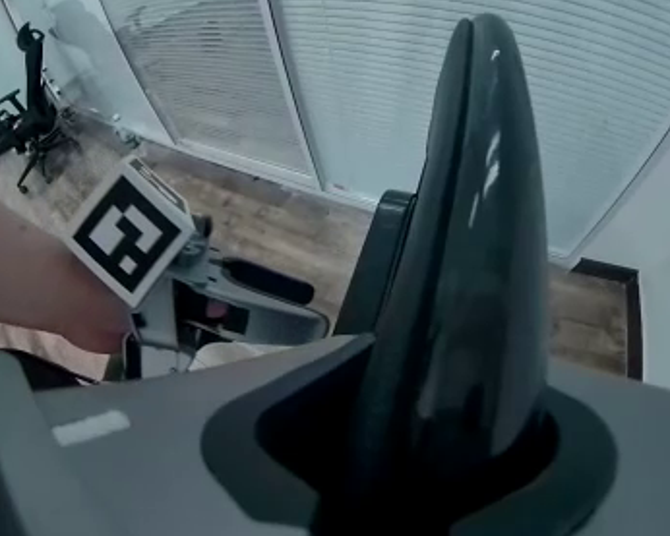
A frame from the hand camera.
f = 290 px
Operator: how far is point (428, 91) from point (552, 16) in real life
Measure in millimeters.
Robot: about 376 mm
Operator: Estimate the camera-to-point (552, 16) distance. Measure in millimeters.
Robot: about 333 mm
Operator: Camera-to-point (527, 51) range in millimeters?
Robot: about 427 mm
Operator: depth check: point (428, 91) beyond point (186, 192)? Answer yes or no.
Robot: no
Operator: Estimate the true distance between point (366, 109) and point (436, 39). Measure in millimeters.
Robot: about 335 mm
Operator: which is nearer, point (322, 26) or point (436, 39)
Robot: point (436, 39)
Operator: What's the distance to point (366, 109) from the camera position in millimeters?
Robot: about 829 mm
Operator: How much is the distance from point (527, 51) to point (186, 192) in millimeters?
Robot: about 1690 mm
